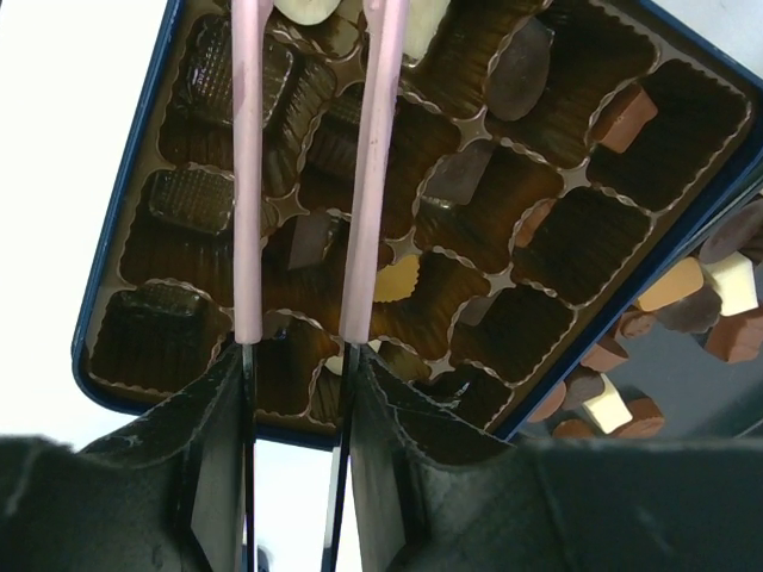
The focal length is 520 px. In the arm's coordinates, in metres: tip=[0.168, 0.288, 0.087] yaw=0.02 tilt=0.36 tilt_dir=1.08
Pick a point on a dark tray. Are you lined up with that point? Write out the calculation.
Dark tray: pixel (154, 321)
Spot straight below the gripper: (276, 261)
Offset right in the image ≈ -0.050 m
Offset up in the image ≈ -0.034 m
Image right, in the arm's axes = (cos(yaw), sin(yaw)) = (cos(0.02), sin(0.02)) = (1.000, 0.020)
Image up, in the arm's axes = (-sin(yaw), cos(yaw)) = (-0.020, 1.000)
Move = offset right × image right + offset up × image up = -0.050 × (1.000, 0.020) + (-0.034) × (-0.020, 1.000) = (-0.049, -0.035) m
Target = tip + move = (0.168, 0.288) + (-0.049, -0.035) = (0.119, 0.253) m
Distance to move = √((-0.049)² + (-0.035)²) = 0.060 m
Lined up (within 0.02 m)? 0.060 ≥ 0.02, so no
